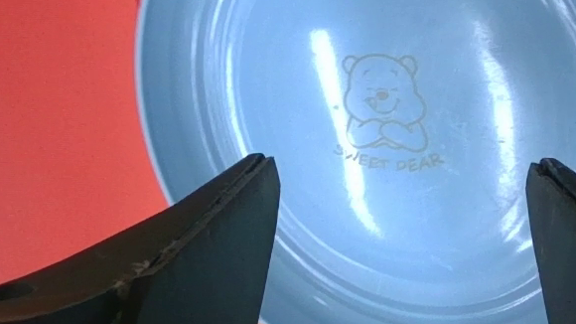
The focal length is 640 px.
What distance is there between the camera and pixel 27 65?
0.361 meters

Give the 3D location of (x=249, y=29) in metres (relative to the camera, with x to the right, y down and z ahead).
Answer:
(-0.014, -0.051, 0.249)

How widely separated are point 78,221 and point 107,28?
0.390 feet

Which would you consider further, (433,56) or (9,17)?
(9,17)

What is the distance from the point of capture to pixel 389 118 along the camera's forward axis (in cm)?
22.9

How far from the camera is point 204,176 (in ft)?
0.923

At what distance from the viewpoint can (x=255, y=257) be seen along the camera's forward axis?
0.448 ft

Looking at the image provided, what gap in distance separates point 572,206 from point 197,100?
0.189 meters

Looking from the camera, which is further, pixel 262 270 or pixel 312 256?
pixel 312 256

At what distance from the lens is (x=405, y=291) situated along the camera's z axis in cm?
24.8

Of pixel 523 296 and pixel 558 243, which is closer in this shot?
pixel 558 243

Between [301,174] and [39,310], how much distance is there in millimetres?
194

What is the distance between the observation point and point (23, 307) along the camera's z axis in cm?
7.2

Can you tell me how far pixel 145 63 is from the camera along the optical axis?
0.258 meters

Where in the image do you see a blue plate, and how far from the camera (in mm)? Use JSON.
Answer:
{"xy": [399, 35], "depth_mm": 215}

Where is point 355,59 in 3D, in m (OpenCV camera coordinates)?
(0.025, -0.037, 0.229)

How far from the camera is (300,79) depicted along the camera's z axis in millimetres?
246
